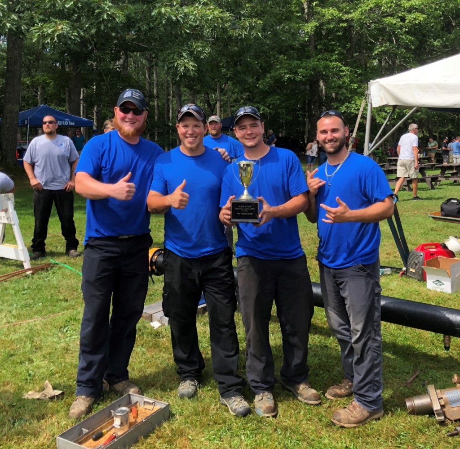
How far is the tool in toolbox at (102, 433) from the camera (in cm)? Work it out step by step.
Opposite edges: (92, 439), (112, 425)
Physical span ≈ 16.3 cm
Span in the image = sqrt((112 - 92)^2 + (439 - 425)^2) = 24 px
Focal length ≈ 440 px
Distance from the camera = focal length * physical span / span in the image = 440 * 16.3 / 24 = 298.8 cm
